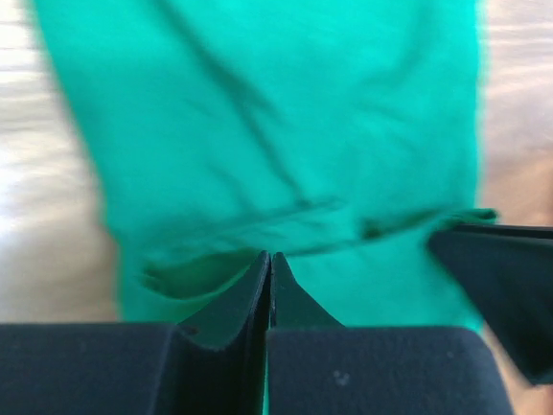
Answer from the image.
range to pixel (187, 198) ... 146 mm
the green t-shirt at (264, 93) vs pixel (151, 374) nearer camera ... pixel (151, 374)
pixel (297, 208) observed depth ... 173 mm
